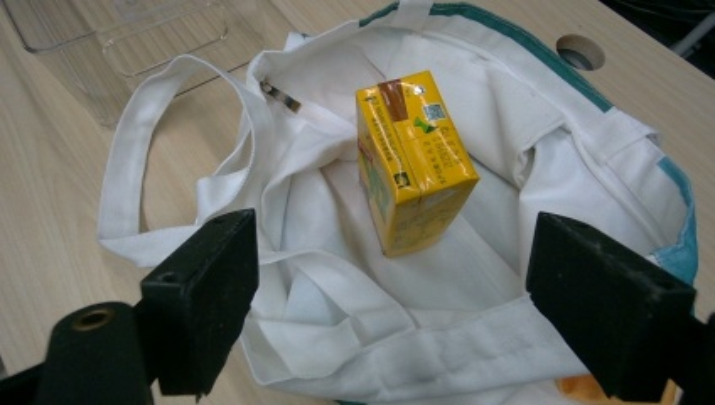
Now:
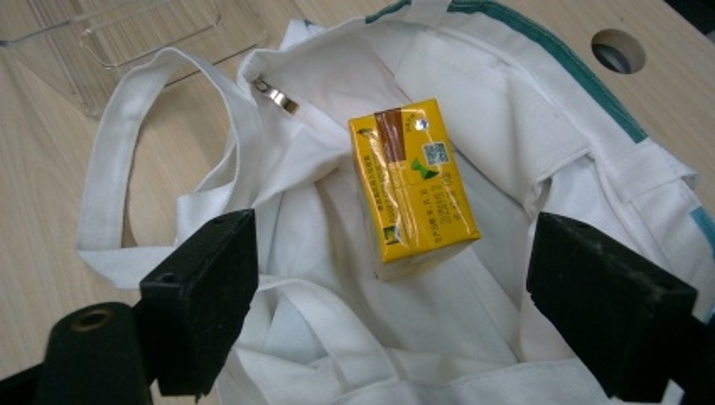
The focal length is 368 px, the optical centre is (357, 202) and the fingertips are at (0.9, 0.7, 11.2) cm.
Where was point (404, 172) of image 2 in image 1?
[407, 129]
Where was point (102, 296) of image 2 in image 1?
[121, 282]
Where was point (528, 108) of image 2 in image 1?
[507, 92]
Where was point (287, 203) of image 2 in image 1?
[296, 188]
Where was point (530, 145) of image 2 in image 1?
[512, 122]
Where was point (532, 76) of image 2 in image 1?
[507, 66]
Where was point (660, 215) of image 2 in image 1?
[632, 170]
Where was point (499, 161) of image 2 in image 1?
[487, 140]
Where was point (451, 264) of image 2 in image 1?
[450, 238]
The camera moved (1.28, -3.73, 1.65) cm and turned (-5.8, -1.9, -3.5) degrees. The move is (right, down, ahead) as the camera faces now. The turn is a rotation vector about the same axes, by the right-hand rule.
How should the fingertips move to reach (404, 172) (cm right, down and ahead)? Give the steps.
Same point in image 1: (407, 129)
Lens distortion: small
Without the rotation = (407, 129) rotated by (5.8, 1.9, 3.5) degrees = (427, 93)
Shift in y = 93 - 172 = -79 px
Pixels from centre = 93 - 202 = -109 px
Depth = (focal length · move down - pixels from centre · move ahead) / shift = (368 · (-3.73) - (-109) · 1.65) / (-79) = (-1372.64 - (-179.85)) / (-79) = -1192.79 / (-79) = 15.1 cm
Right of the camera = (x - centre x) · depth / focal length = (404 - 357) · 15.1 / 368 = 1.9 cm
Down from the camera = (y - centre y) · depth / focal length = (172 - 202) · 15.1 / 368 = -1.2 cm
Offset = (right, down, depth) - fingertips = (1.9, -1.2, 15.1) - (0.9, 0.7, 11.2) = (1.0, -1.9, 3.9) cm
Is that point where the fingertips would close? no
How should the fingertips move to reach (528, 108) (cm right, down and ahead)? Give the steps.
Same point in image 1: (507, 92)
Lens distortion: small
Without the rotation = (507, 92) rotated by (5.8, 1.9, 3.5) degrees = (535, 58)
Shift in y = 58 - 108 = -50 px
Pixels from centre = 58 - 202 = -144 px
Depth = (focal length · move down - pixels from centre · move ahead) / shift = (368 · (-3.73) - (-144) · 1.65) / (-50) = (-1372.64 - (-237.6)) / (-50) = -1135.04 / (-50) = 22.7 cm
Right of the camera = (x - centre x) · depth / focal length = (528 - 357) · 22.7 / 368 = 10.5 cm
Down from the camera = (y - centre y) · depth / focal length = (108 - 202) · 22.7 / 368 = -5.8 cm
Offset = (right, down, depth) - fingertips = (10.5, -5.8, 22.7) - (0.9, 0.7, 11.2) = (9.6, -6.5, 11.5) cm
Is that point where the fingertips would close? no
